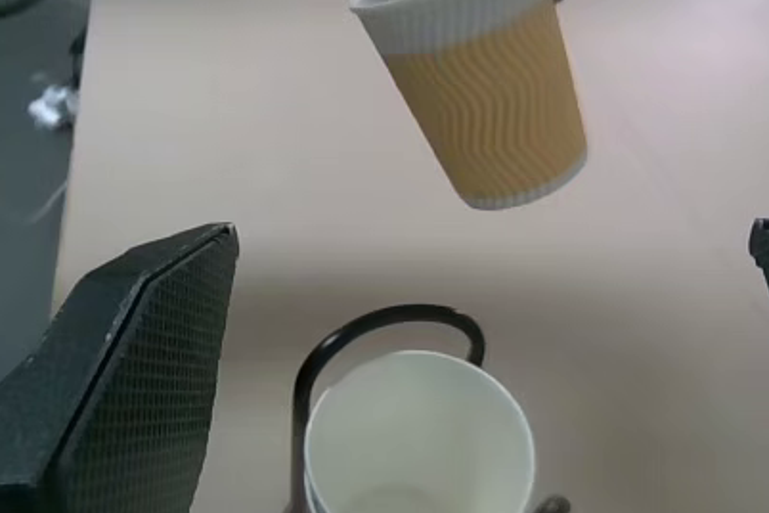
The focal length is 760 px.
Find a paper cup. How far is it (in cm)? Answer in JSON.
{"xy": [461, 23], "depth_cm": 22.5}
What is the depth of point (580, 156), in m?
0.278
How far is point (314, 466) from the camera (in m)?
0.244
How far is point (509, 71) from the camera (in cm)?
24.0
